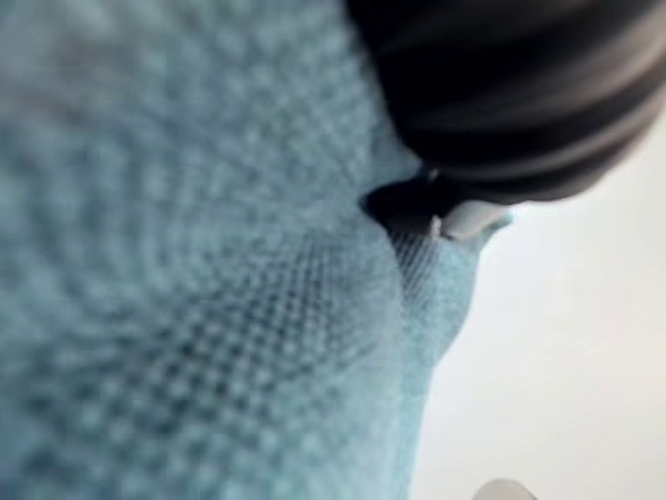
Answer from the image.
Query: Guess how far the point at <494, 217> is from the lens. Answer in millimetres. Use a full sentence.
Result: From the viewpoint of this photo, the point at <494, 217> is 74 millimetres away.
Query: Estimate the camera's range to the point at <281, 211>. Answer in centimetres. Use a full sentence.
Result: The point at <281, 211> sits 5.3 centimetres from the camera.
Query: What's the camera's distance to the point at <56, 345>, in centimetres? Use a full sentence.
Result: Measured from the camera, the point at <56, 345> is 3.5 centimetres away.
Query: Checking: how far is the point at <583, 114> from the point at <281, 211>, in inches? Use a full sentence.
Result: The point at <583, 114> and the point at <281, 211> are 1.9 inches apart.
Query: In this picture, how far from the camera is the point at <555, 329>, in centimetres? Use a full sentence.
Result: From the viewpoint of this photo, the point at <555, 329> is 56.1 centimetres away.
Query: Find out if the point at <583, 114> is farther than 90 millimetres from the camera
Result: No.
